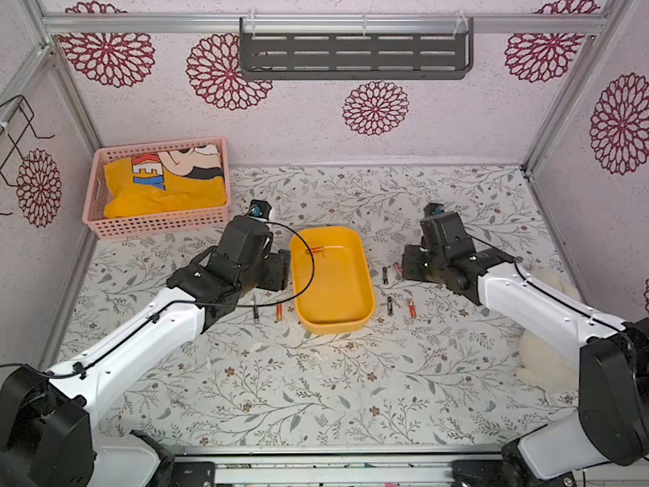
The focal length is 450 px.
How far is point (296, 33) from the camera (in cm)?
95.3
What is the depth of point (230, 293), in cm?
59.9
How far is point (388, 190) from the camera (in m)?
1.20
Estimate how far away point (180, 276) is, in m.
0.60
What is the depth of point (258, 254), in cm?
65.7
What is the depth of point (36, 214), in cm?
96.9
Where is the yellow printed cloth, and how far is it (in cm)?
(190, 175), 113.1 cm
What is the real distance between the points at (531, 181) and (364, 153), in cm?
48.9
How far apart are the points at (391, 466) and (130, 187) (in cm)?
80.1
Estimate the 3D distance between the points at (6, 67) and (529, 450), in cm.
110.5
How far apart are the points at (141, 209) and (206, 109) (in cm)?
30.6
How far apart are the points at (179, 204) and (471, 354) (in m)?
0.72
